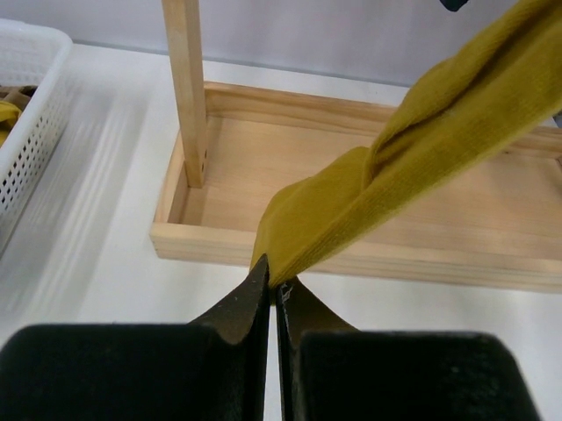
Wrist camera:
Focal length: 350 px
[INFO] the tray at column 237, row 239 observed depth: 13.0 inches
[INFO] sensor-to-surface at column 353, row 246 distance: 13.5 inches
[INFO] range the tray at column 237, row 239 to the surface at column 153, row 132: 9.0 inches
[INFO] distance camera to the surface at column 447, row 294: 15.0 inches
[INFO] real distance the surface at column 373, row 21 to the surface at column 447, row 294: 16.3 inches
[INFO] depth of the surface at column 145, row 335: 1.3 inches
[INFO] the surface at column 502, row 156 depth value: 20.2 inches
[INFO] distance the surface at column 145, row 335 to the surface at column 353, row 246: 12.6 inches
